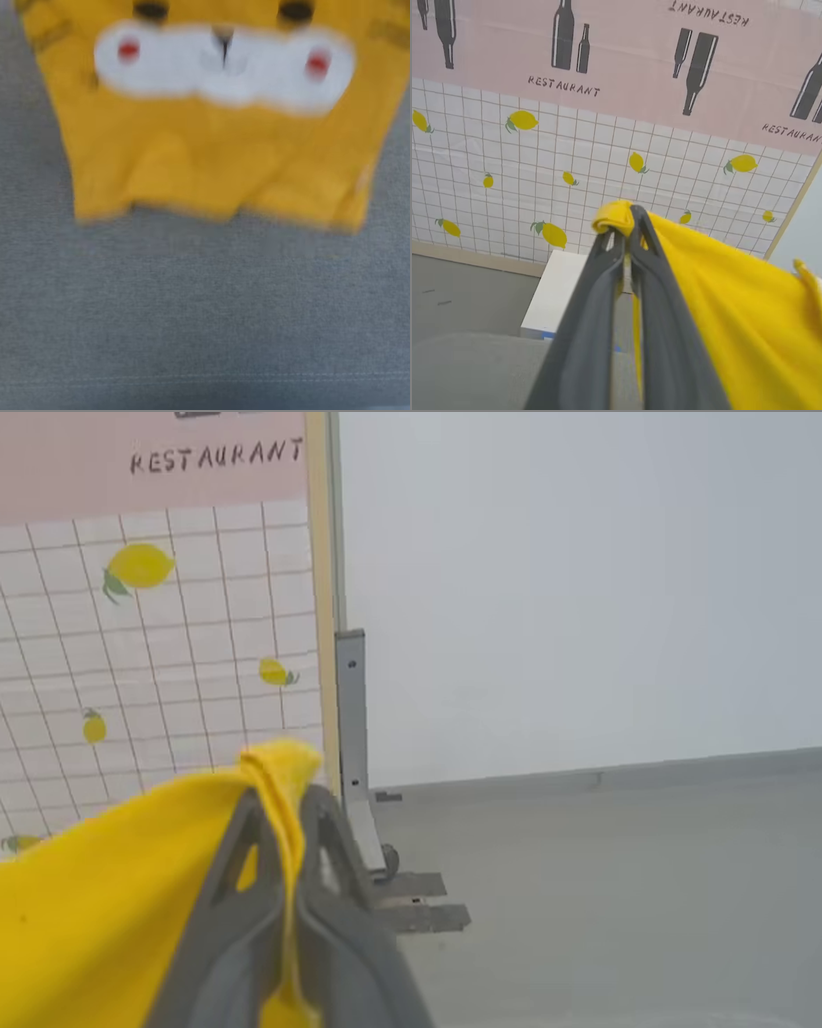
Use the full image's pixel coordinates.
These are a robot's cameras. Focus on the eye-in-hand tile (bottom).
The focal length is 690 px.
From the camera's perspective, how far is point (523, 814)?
116.6cm

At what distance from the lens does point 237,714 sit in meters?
0.803

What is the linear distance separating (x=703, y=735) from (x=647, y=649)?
0.661 ft

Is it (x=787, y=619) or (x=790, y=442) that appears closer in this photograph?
(x=790, y=442)

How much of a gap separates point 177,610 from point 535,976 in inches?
24.73

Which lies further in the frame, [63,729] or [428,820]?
[428,820]

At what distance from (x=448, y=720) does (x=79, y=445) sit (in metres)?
0.649

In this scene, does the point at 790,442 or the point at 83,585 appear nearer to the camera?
the point at 83,585

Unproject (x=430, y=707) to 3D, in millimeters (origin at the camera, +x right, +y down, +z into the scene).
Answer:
(29, -18, 1059)

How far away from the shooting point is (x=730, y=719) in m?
1.170

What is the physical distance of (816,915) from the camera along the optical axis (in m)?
1.003

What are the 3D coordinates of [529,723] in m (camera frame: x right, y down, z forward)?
(0.176, 0.007, 1.109)

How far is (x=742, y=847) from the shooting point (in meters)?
1.106

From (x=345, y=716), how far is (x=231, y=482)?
1.372 feet

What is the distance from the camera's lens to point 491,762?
1135 millimetres

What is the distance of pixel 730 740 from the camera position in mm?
1194

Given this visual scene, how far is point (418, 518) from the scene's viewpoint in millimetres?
896
